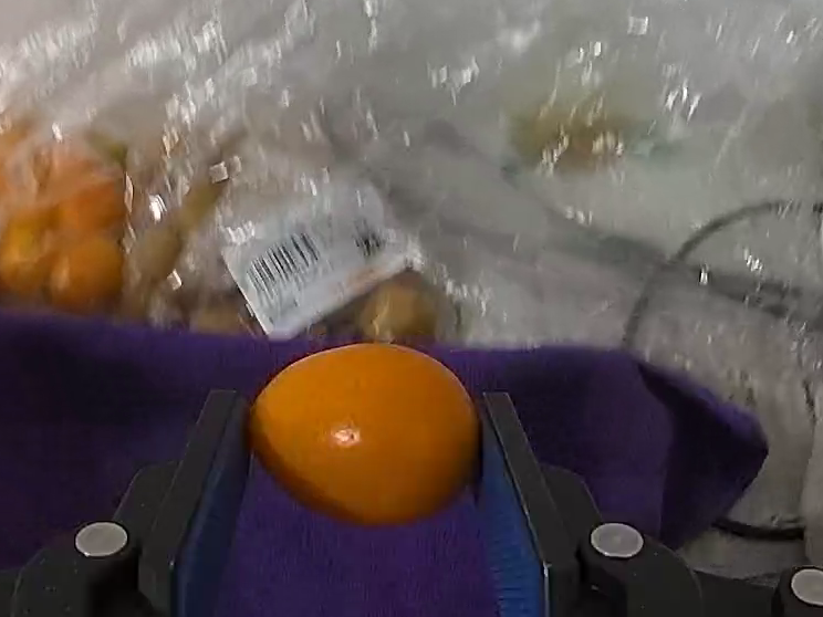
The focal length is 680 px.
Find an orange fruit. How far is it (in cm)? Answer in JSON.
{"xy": [362, 432], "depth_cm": 9.9}
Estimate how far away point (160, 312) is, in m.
0.225
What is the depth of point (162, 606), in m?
0.065
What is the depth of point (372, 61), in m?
0.231
